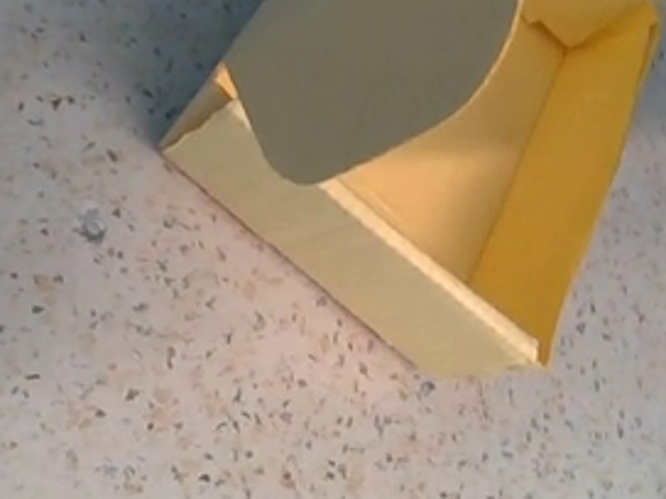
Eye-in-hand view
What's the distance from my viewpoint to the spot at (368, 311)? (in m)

0.259 meters

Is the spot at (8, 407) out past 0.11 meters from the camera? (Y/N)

Y

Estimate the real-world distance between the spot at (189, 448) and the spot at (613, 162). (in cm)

14.8 centimeters

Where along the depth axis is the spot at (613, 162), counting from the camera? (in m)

0.286 meters

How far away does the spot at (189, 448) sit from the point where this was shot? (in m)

0.231 meters

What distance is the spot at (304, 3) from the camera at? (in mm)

193 millimeters

